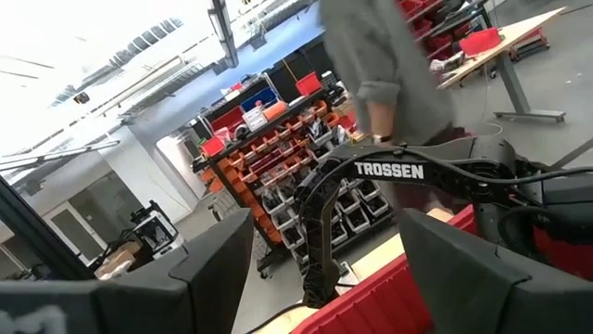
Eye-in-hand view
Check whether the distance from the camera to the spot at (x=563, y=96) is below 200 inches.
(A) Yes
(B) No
(A) Yes
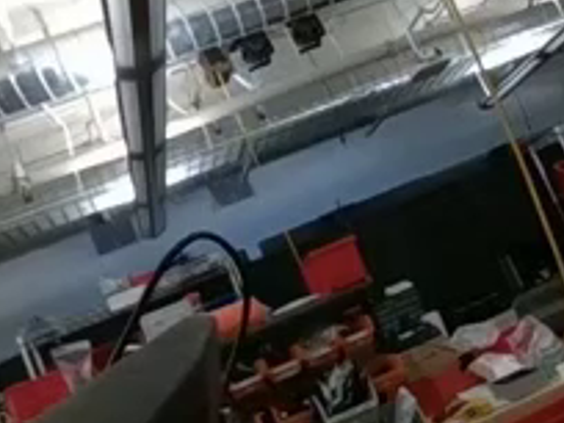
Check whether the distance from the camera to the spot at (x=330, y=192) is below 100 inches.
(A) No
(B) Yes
(A) No
